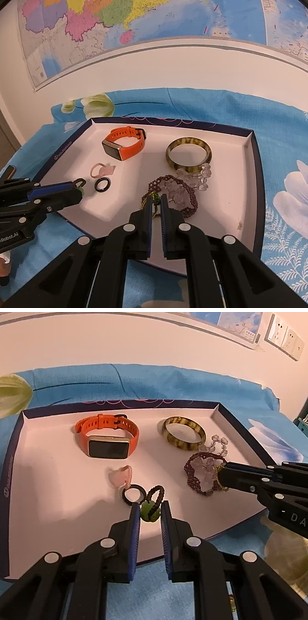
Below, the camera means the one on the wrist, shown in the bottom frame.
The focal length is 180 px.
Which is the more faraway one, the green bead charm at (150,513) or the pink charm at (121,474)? the pink charm
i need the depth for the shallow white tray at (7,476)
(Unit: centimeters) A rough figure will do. 12 cm
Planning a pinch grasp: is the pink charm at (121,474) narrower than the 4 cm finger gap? yes
